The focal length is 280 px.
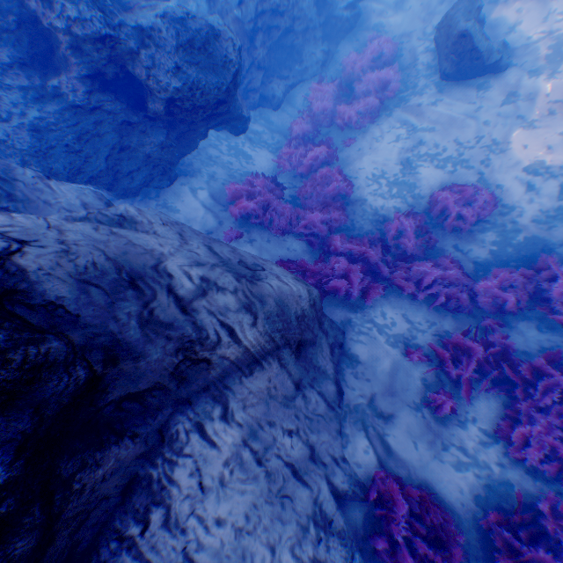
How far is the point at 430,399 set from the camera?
4855mm

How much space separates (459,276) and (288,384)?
4.75m

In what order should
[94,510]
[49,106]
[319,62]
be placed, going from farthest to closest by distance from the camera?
1. [319,62]
2. [49,106]
3. [94,510]

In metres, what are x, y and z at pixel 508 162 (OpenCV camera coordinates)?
(5.69, -2.98, 7.04)

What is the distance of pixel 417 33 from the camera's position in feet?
30.7

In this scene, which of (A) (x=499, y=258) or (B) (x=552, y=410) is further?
(A) (x=499, y=258)

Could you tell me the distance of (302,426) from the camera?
390 cm

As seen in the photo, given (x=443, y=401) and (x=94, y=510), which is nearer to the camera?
(x=94, y=510)

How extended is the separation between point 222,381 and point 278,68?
11.4 meters

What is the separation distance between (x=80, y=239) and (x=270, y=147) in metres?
8.50

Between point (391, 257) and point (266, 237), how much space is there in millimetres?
3229

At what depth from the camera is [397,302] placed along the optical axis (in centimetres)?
636

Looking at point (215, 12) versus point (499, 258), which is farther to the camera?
point (215, 12)

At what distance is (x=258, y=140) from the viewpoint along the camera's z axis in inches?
392

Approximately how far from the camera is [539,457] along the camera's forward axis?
13.2ft

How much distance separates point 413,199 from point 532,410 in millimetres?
5447

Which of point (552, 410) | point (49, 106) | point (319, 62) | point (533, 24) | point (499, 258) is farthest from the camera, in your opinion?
point (319, 62)

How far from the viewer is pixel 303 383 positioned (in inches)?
165

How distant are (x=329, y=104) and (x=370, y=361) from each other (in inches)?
330

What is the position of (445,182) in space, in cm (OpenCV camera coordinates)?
(443, -267, 759)

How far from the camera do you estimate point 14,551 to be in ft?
5.71

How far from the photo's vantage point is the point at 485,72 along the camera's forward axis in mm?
7914

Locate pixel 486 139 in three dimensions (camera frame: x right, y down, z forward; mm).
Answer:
(5375, -3734, 7398)
